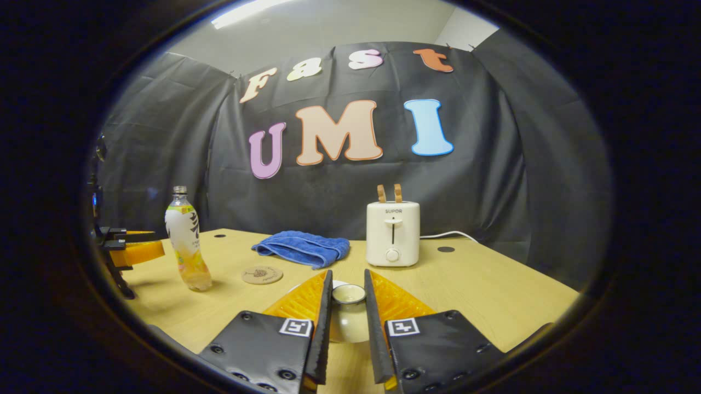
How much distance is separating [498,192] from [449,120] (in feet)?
1.35

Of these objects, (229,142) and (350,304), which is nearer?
(350,304)

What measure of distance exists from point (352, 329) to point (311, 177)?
0.75 m

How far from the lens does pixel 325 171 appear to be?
0.76 meters

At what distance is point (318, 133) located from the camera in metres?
0.73

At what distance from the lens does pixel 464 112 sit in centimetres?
57.8

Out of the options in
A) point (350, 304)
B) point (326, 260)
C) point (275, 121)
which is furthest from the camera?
point (275, 121)

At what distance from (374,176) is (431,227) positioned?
339 millimetres

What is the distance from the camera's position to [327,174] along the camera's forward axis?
2.487 feet

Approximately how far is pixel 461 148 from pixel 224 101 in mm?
1500

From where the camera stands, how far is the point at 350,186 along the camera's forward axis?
2.433ft

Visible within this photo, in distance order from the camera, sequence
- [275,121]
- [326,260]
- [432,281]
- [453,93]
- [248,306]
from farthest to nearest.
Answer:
1. [275,121]
2. [453,93]
3. [326,260]
4. [432,281]
5. [248,306]

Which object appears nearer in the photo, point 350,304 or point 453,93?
point 350,304

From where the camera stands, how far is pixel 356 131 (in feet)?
2.32

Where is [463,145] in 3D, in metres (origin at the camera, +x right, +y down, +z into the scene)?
(0.465, -0.262, 0.591)

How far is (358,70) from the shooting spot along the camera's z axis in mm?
683

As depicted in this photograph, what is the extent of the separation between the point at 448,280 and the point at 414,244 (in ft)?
0.43

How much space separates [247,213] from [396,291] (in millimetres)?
996

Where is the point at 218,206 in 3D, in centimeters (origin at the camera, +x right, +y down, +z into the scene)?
(-77.3, 3.5, 80.7)

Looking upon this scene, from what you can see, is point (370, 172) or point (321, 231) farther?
point (321, 231)

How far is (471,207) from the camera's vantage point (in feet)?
1.97

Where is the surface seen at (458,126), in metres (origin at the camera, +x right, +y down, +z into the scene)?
(0.465, -0.367, 0.594)

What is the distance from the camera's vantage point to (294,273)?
36.8 centimetres
